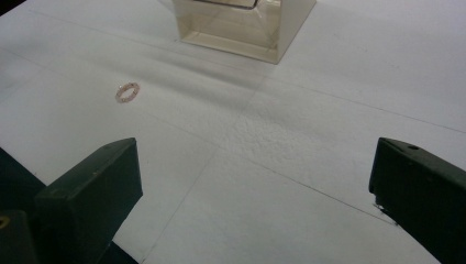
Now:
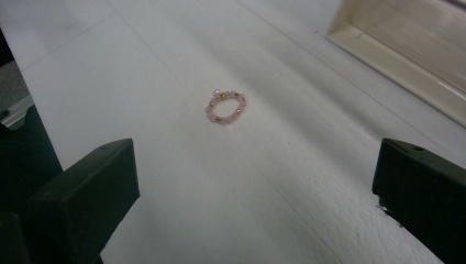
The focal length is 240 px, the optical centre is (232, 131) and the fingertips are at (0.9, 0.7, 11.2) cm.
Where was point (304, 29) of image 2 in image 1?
[169, 40]
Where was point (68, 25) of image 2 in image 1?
[7, 85]
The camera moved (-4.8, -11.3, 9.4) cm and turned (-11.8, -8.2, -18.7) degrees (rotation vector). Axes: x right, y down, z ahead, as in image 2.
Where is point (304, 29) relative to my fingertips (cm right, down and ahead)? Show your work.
In image 1: (169, 40)
Lens distortion: small
Corrected for the turn = (169, 40) rotated by (11.8, 8.2, 18.7) degrees = (243, -31)
Shift in x = 243 - 304 = -61 px
Pixels from centre = 243 - 232 = 11 px
Depth = (focal length · move right - pixels from centre · move ahead) / shift = (240 · (-4.8) - 11 · 9.4) / (-61) = (-1152 - 103.4) / (-61) = -1255.4 / (-61) = 20.6 cm
Right of the camera = (x - centre x) · depth / focal length = (304 - 232) · 20.6 / 240 = 6.2 cm
Down from the camera = (y - centre y) · depth / focal length = (29 - 131) · 20.6 / 240 = -8.8 cm
From the fingertips = (right, down, depth) - fingertips = (6.2, -8.8, 20.6) - (0.9, 0.7, 11.2) = (5.3, -9.5, 9.4) cm
Between the fingers? no
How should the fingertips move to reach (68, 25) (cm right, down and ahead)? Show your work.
In image 1: (7, 85)
Lens distortion: small
Corrected for the turn = (7, 85) rotated by (11.8, 8.2, 18.7) degrees = (80, -25)
Shift in y = -25 - 25 = -50 px
Pixels from centre = -25 - 131 = -156 px
Depth = (focal length · move down - pixels from centre · move ahead) / shift = (240 · (-11.3) - (-156) · 9.4) / (-50) = (-2712 - (-1466.4)) / (-50) = -1245.6 / (-50) = 24.9 cm
Right of the camera ≈ -17.3 cm
Down from the camera ≈ -11.1 cm
From the fingertips = (right, down, depth) - fingertips = (-17.3, -11.1, 24.9) - (0.9, 0.7, 11.2) = (-18.2, -11.8, 13.7) cm
Between the fingers? no
